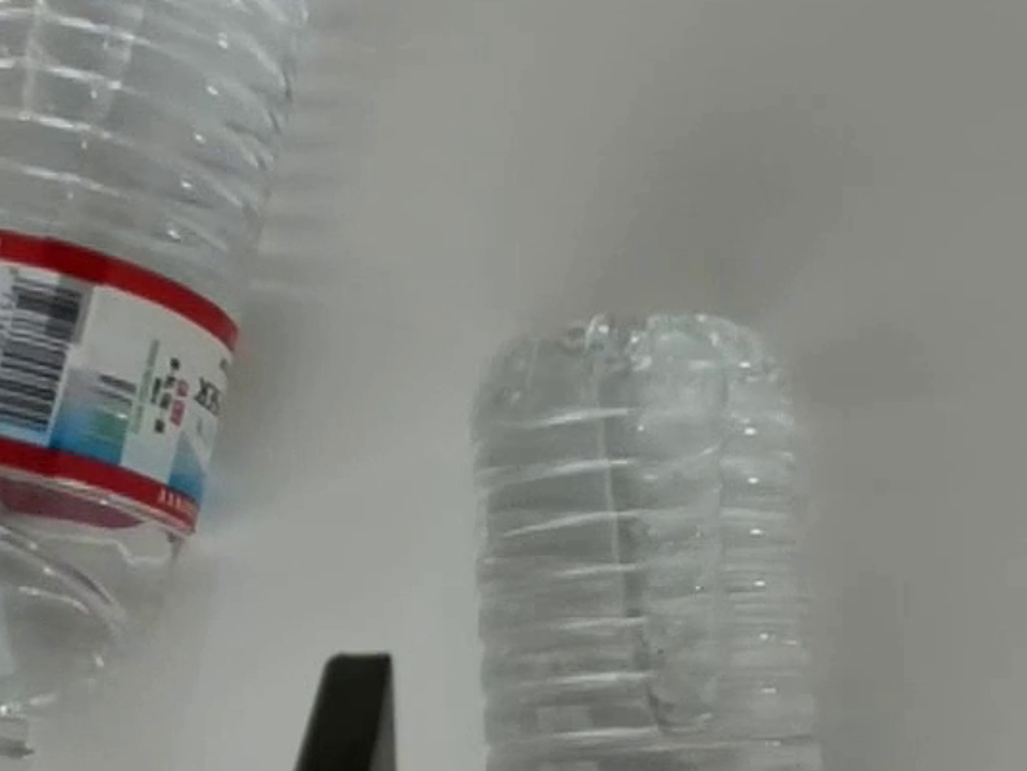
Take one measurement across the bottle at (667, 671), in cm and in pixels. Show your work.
Physical size ~ 6.0 cm
Endpoints: (485, 682), (808, 664)
Size in pixels = sqrt((808 - 485)**2 + (682 - 664)**2) = 324 px
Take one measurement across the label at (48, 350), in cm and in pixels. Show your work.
Physical size ~ 4.1 cm
Endpoints: (19, 470), (74, 246)
Size in pixels = sqrt((74 - 19)**2 + (470 - 246)**2) = 231 px
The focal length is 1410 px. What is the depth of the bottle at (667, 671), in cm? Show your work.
Distance = focal length * physical size / size in pixels = 1410 * 6.0 / 324 = 26.1 cm
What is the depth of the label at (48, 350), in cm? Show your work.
Distance = focal length * physical size / size in pixels = 1410 * 4.1 / 231 = 25.0 cm
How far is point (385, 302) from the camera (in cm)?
31.3
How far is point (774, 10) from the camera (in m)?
0.334
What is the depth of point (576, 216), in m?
0.320
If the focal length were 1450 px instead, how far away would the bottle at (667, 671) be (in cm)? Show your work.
Distance = focal length * physical size / size in pixels = 1450 * 6.0 / 324 = 26.9 cm
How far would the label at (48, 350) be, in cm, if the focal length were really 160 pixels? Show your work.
Distance = focal length * physical size / size in pixels = 160 * 4.1 / 231 = 2.8 cm
